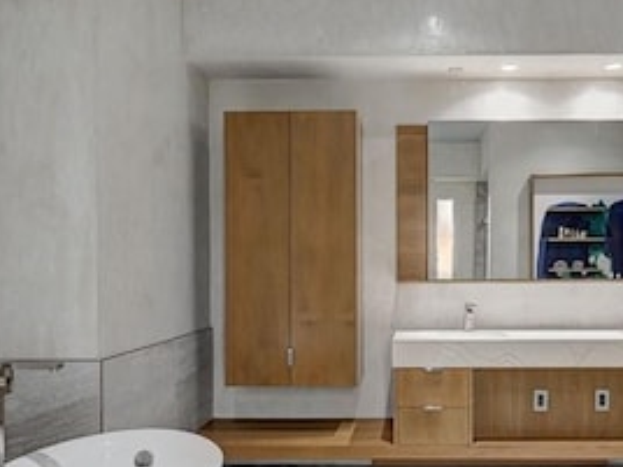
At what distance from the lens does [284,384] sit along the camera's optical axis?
4.38 metres

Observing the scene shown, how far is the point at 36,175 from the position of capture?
10.4 feet

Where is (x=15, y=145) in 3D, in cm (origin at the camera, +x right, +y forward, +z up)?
(-116, 320, 34)

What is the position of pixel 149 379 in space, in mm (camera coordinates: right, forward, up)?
(-745, 3665, -690)

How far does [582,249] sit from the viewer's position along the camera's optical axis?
14.6ft

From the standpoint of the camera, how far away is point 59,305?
10.3 ft

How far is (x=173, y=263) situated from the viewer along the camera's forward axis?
4081 millimetres

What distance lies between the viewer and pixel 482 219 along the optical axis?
4.54m

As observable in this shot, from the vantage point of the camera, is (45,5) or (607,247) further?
(607,247)

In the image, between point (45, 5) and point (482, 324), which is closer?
point (45, 5)

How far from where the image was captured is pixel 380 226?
4.65 m

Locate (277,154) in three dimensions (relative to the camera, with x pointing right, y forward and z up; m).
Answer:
(-0.18, 4.38, 0.44)

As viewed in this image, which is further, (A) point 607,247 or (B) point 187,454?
(A) point 607,247

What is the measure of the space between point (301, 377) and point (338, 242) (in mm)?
798

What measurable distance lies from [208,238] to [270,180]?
2.01 feet

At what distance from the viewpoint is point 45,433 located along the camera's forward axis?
3098 mm

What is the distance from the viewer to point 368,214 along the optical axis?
183 inches

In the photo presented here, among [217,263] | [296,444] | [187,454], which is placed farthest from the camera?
[217,263]

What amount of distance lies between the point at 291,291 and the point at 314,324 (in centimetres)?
23

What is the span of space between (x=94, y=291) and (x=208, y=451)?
0.79 meters

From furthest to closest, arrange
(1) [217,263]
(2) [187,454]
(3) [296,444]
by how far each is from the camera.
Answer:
(1) [217,263], (3) [296,444], (2) [187,454]

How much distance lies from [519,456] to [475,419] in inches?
16.8

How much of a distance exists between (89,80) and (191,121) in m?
1.34
